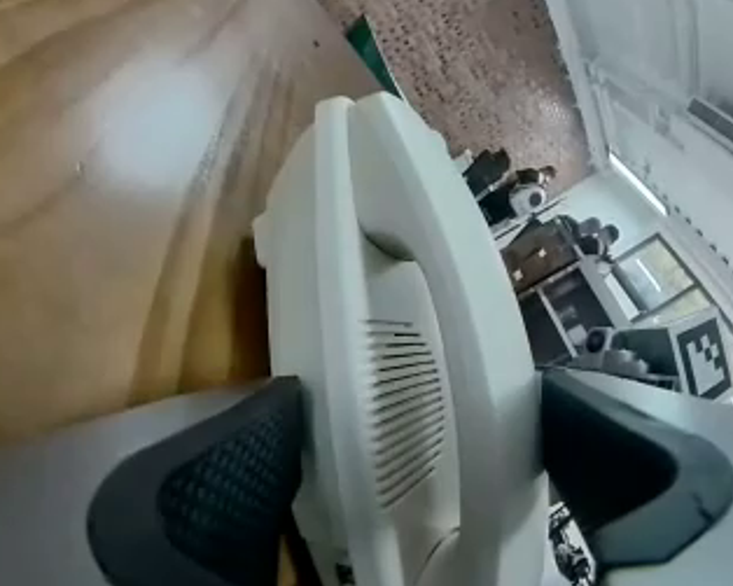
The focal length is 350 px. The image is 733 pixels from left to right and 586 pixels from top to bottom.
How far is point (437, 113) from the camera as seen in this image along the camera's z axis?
334.5 cm

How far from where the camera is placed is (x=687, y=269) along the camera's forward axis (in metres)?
3.282

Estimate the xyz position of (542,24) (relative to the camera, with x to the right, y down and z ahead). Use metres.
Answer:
(1.755, -2.664, 2.550)

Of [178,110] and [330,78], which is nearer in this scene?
[178,110]

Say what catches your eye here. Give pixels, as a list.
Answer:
- handset [493, 407]

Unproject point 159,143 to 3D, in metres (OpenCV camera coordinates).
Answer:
(-0.087, -0.056, 0.128)

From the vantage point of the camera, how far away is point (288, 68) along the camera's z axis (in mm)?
279

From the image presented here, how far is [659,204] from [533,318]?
2.890 meters

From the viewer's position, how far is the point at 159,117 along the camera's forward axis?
13.2cm

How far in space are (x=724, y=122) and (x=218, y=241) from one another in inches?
116.81

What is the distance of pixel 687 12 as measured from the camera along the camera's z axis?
124.9 cm

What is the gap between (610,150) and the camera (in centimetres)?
365.3

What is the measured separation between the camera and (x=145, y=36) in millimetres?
133

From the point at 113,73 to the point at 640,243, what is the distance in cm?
506.8

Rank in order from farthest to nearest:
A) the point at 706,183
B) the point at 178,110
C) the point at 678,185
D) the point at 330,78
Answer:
the point at 678,185 → the point at 706,183 → the point at 330,78 → the point at 178,110

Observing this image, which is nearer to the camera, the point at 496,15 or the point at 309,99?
the point at 309,99

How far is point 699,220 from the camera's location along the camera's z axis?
2.843m

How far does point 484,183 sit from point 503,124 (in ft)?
3.681
